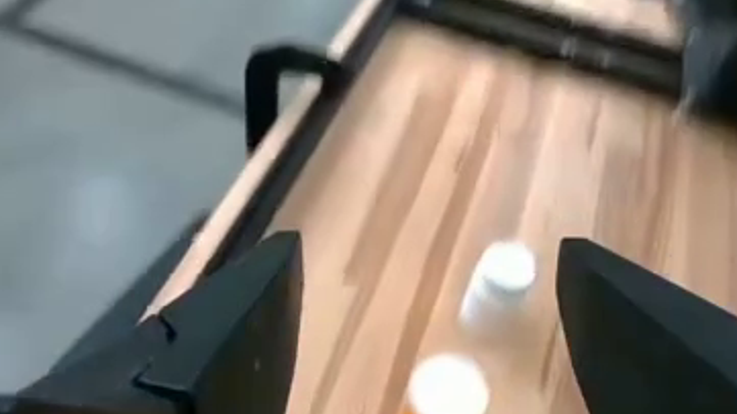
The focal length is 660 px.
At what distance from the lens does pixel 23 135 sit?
1.628 meters

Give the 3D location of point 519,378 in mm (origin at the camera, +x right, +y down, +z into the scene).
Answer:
(104, 117, 461)

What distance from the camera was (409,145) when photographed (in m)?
0.588

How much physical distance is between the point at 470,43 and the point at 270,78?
0.736 ft

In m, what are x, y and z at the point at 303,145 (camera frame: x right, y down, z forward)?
(-0.055, -0.053, 0.564)

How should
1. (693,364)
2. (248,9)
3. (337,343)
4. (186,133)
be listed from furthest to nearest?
1. (248,9)
2. (186,133)
3. (337,343)
4. (693,364)

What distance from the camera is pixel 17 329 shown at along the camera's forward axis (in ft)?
4.343

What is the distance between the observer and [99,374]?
64 mm

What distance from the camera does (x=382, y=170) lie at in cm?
56.6

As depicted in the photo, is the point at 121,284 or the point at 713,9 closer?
the point at 713,9

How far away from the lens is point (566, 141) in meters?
0.610

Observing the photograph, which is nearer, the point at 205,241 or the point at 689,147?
the point at 205,241

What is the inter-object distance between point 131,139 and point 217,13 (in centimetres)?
57.9

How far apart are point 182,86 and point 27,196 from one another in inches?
19.38

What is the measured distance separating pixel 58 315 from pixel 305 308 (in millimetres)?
1053

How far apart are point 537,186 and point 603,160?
0.255 feet

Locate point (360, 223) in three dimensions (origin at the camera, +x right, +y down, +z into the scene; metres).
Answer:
(-0.006, 0.012, 0.530)

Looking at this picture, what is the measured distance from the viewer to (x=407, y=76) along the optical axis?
2.117ft

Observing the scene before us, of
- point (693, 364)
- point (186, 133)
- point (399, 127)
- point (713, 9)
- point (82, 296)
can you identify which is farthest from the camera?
point (186, 133)

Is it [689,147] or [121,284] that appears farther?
[121,284]

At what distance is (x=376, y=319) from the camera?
0.480 m

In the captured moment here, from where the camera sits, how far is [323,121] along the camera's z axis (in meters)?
0.587

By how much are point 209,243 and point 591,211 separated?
1.033 feet
